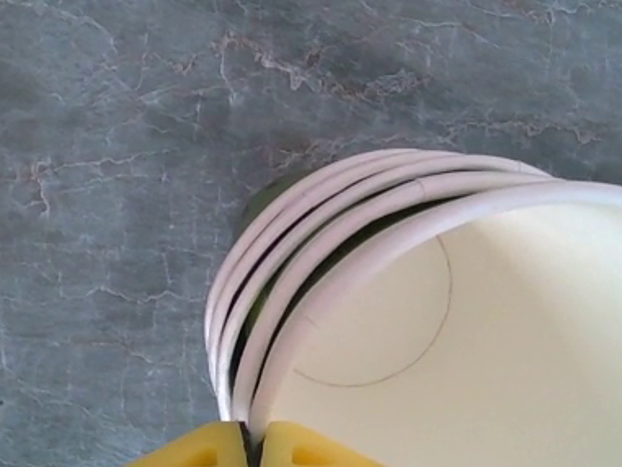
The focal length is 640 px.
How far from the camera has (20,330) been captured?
0.25 metres

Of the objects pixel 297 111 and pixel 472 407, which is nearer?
pixel 472 407

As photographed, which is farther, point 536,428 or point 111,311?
point 111,311

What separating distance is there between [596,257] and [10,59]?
212mm

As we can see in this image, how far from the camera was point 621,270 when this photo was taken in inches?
4.95

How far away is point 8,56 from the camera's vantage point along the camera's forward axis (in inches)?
9.21

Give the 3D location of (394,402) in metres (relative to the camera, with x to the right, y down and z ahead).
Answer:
(0.022, 0.045, 0.174)

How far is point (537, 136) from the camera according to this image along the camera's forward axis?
27.9 centimetres

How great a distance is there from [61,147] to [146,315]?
0.250 feet

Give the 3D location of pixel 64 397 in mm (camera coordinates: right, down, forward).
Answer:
(-103, 69, 260)

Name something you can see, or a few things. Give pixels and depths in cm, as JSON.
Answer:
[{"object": "takeout coffee cup", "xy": [547, 368], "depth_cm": 15.0}]

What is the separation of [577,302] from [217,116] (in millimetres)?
157

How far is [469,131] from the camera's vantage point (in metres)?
0.27

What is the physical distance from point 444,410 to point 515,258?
0.141 ft

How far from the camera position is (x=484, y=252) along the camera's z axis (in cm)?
16.2

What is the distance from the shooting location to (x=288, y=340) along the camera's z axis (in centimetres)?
8.9

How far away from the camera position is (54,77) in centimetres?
23.9

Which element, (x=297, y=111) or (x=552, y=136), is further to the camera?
(x=552, y=136)
